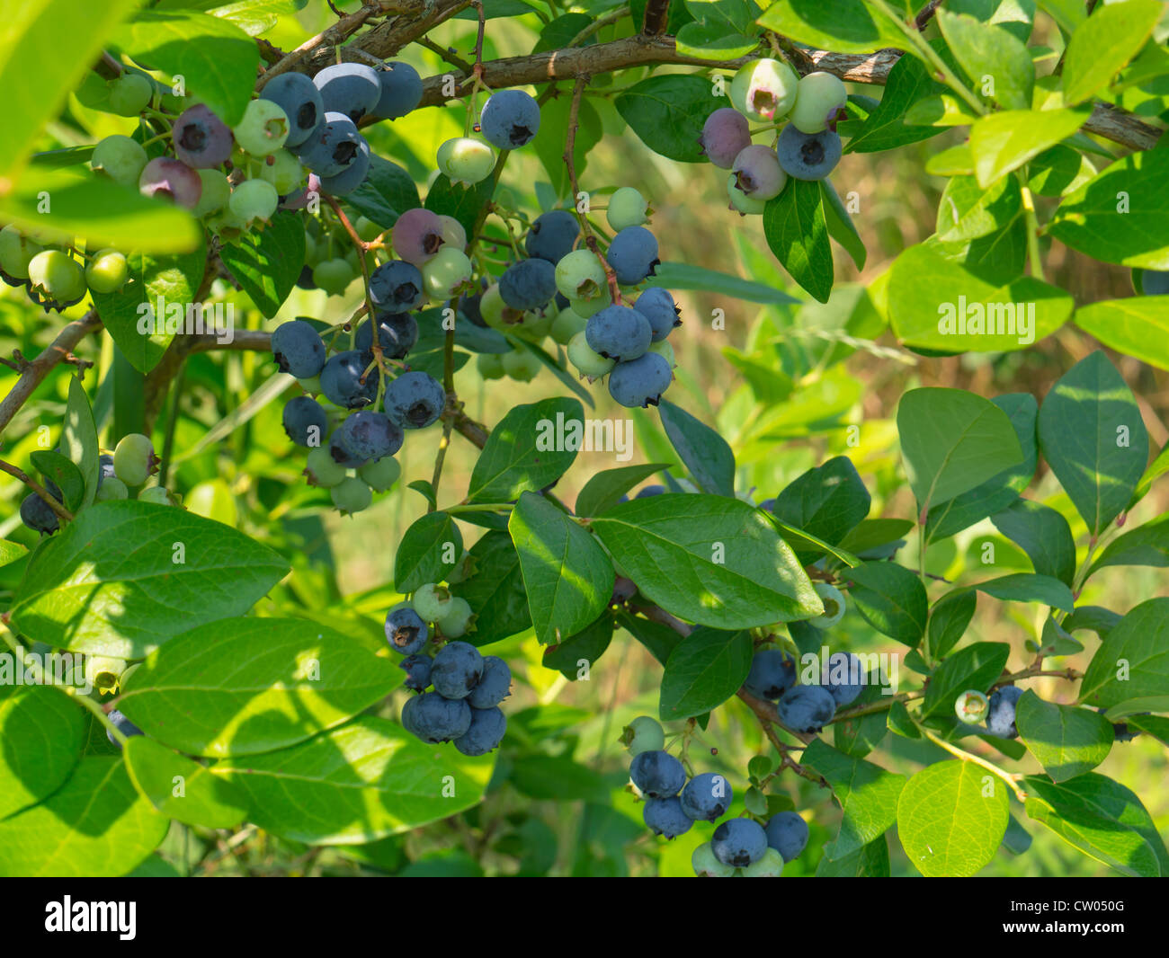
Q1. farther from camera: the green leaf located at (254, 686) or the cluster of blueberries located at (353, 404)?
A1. The cluster of blueberries

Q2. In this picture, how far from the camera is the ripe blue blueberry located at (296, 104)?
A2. Roughly 31.6 centimetres

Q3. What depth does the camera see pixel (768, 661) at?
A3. Roughly 39.5 centimetres

